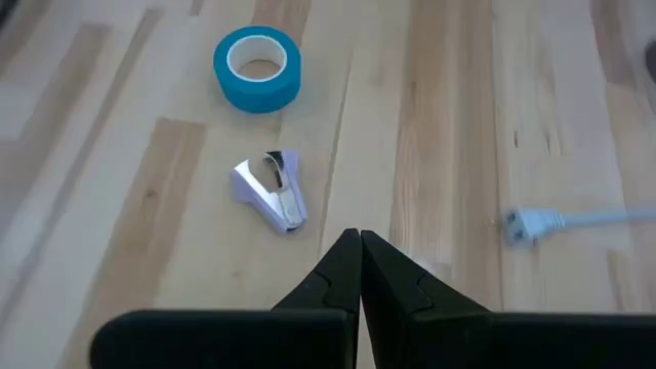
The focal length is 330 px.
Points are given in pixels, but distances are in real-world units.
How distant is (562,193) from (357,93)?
0.171 metres

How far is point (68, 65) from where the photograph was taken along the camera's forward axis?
0.829 ft

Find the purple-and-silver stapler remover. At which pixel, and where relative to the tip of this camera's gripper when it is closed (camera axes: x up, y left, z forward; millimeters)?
(273,197), offset (12, 46, 105)

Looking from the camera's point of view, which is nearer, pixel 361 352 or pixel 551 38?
pixel 361 352

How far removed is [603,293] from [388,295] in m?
0.236

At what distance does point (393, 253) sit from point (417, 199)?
6.29 inches

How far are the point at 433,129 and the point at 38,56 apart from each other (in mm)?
307

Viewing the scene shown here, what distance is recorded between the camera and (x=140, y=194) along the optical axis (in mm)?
222

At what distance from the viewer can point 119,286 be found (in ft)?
0.662

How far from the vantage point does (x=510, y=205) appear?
0.785 feet

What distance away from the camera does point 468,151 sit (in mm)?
253

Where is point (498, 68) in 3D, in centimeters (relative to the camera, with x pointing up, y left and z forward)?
(10.1, -14.6, 28.4)

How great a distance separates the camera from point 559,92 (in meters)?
0.279

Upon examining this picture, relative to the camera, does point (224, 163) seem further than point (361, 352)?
Yes

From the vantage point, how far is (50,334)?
190 mm

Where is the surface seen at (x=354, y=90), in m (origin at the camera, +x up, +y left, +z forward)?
(0.076, -0.020, 0.264)

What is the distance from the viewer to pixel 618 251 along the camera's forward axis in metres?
0.233

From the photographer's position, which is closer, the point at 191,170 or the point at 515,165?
the point at 191,170
